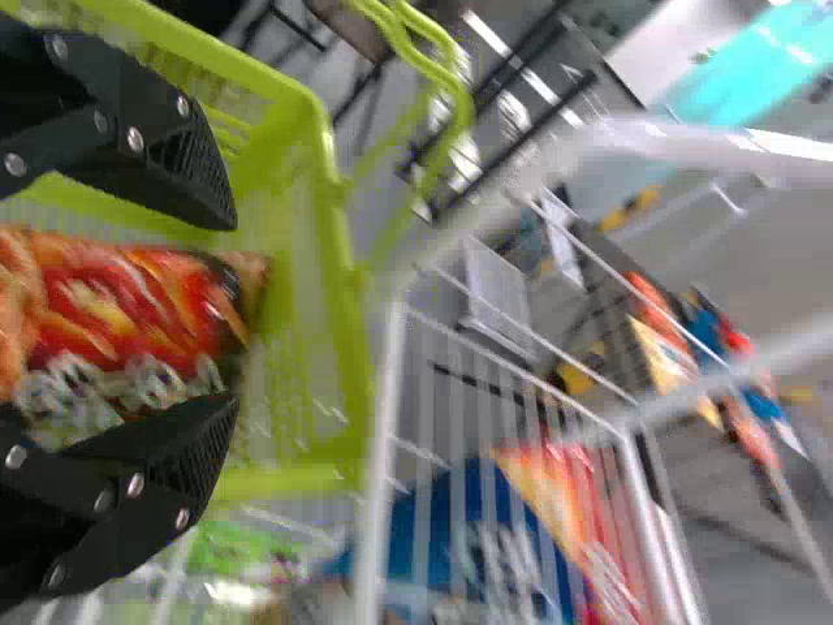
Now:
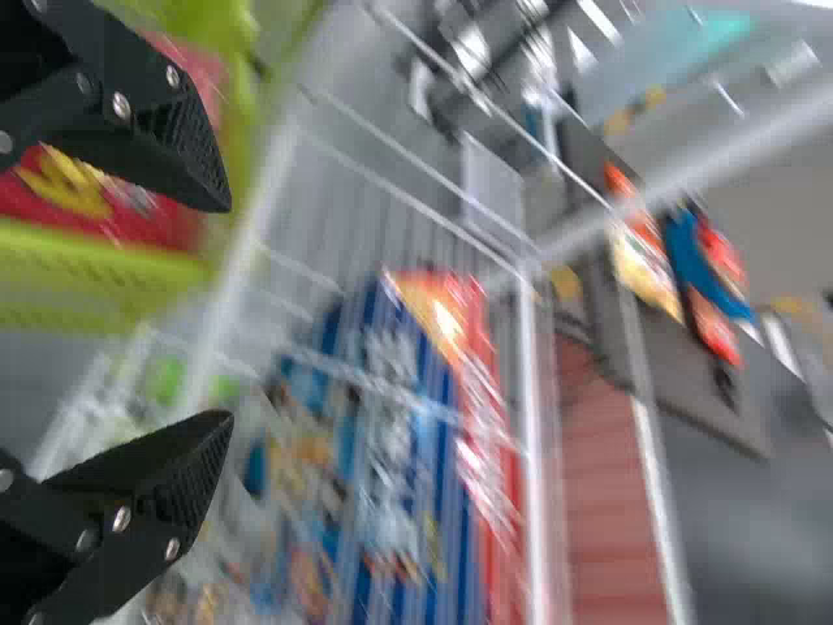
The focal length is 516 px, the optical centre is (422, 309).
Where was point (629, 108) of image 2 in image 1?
[623, 207]
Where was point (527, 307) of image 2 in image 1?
[637, 471]
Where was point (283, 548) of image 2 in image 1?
out of view
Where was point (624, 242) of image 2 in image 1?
[660, 354]
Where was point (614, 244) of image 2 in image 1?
[652, 356]
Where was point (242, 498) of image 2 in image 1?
out of view
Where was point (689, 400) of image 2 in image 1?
[745, 519]
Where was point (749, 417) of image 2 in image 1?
[802, 529]
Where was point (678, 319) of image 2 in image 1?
[717, 425]
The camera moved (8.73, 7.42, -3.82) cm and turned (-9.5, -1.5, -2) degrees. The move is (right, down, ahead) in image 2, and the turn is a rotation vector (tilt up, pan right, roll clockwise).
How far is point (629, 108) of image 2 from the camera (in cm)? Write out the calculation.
In image 1: (623, 207)
Lens distortion: small
Corrected for the turn = (623, 207) rotated by (9.5, 1.5, 2) degrees = (654, 120)
Disparity in x = 654 - 629 = 25 px
Pixels from centre = 654 - 422 = 232 px
Depth = (focal length * move right - pixels from centre * move ahead) / disparity = (516 * 8.73 - 232 * (-3.82)) / 25 = (4504.68 - (-886.24)) / 25 = 5390.92 / 25 = 215.6 cm
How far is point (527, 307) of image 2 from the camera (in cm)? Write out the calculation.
In image 1: (637, 471)
Lens distortion: small
Corrected for the turn = (637, 471) rotated by (9.5, 1.5, 2) degrees = (640, 389)
Disparity in x = 640 - 527 = 113 px
Pixels from centre = 640 - 422 = 218 px
Depth = (focal length * move right - pixels from centre * move ahead) / disparity = (516 * 8.73 - 218 * (-3.82)) / 113 = (4504.68 - (-832.76)) / 113 = 5337.44 / 113 = 47.2 cm
